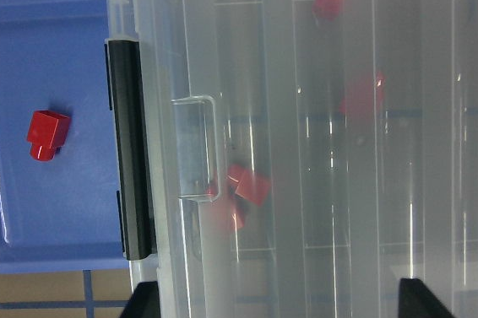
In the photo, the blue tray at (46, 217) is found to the left of the gripper.
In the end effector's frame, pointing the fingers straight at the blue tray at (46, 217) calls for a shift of 264 mm left and 66 mm down.
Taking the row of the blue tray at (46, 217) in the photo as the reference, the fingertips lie below it.
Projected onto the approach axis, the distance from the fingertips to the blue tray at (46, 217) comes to 319 mm.
